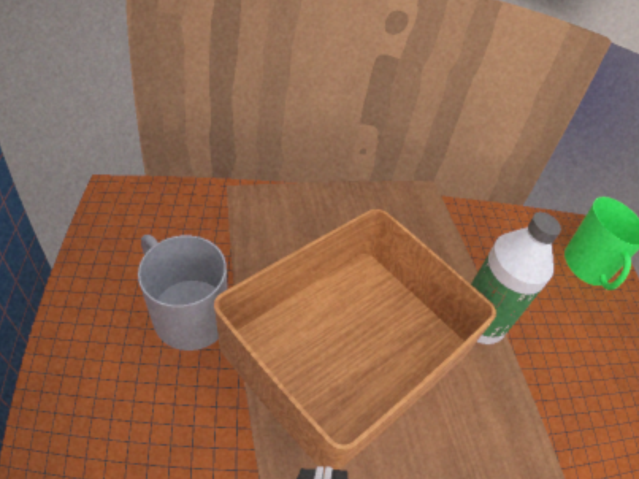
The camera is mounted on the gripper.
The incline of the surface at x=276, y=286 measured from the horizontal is 90 deg.
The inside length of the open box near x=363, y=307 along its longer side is 21.4 centimetres.
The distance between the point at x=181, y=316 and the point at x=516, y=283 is 31.7 centimetres.
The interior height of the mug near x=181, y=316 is 7.2 centimetres.
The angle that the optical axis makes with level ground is 47 deg.
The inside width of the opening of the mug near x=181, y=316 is 8.2 centimetres.
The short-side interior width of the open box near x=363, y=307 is 17.2 centimetres.
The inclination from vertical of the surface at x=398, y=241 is 0 deg.
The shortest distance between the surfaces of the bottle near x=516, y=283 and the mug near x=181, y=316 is 25.8 centimetres.
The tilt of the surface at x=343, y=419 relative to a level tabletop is 0 deg.
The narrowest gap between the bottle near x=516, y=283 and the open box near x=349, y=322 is 0.8 centimetres.
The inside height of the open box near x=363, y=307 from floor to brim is 7.2 centimetres.
